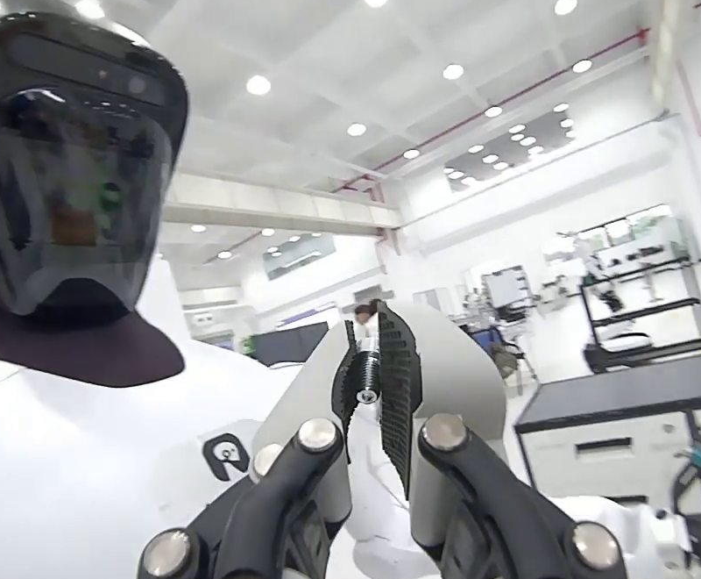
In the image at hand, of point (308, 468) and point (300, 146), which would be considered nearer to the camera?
point (308, 468)

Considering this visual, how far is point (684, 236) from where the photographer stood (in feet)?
17.868

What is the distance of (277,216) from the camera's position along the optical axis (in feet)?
22.238

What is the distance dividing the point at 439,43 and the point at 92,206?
6010 millimetres

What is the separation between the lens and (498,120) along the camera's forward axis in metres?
7.102

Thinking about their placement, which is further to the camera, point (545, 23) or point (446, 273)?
point (446, 273)

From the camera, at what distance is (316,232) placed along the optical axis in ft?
24.276

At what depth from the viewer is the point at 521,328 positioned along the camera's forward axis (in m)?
5.284

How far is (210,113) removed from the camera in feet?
18.450

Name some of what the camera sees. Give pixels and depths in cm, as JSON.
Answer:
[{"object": "small threaded bolt", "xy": [365, 375], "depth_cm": 11.8}]

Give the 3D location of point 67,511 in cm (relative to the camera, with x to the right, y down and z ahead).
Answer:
(-15.4, 12.0, 23.1)

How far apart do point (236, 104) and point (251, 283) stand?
2814 millimetres

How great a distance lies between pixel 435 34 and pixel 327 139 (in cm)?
226.6

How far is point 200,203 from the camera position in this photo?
6055 mm

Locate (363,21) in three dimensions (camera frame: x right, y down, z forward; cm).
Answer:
(11.3, -290.8, 482.5)

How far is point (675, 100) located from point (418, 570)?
7506 millimetres

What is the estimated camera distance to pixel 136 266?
365mm
